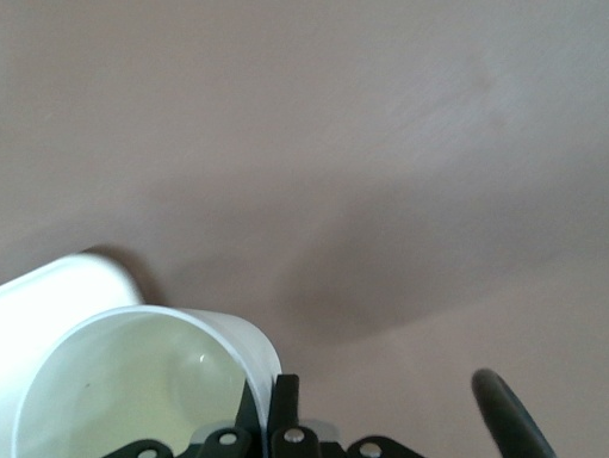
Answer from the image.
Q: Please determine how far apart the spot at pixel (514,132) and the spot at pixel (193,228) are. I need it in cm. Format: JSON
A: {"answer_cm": 18.9}
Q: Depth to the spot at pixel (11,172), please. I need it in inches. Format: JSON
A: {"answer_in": 11.1}
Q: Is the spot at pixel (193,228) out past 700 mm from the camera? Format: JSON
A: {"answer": false}
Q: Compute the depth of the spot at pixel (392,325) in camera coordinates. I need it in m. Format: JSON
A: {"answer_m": 0.271}
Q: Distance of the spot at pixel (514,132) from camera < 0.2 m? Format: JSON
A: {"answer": false}
